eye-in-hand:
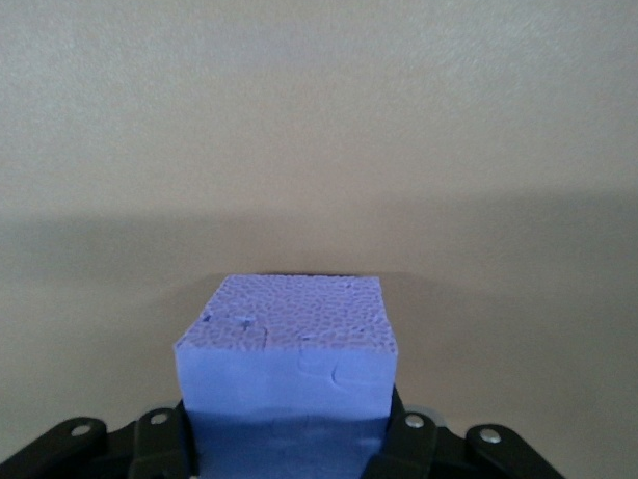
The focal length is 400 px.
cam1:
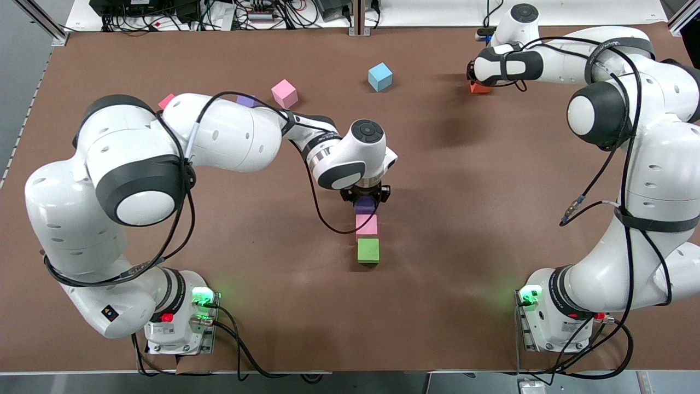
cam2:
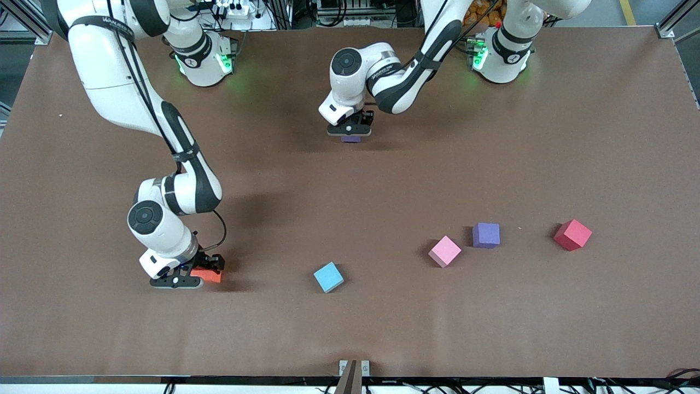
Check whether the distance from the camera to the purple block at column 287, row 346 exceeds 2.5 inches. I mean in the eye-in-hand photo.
yes

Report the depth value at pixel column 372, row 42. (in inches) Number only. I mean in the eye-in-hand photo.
6.0

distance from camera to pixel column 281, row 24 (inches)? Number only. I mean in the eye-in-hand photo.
5.9

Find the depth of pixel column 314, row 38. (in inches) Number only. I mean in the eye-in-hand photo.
6.0

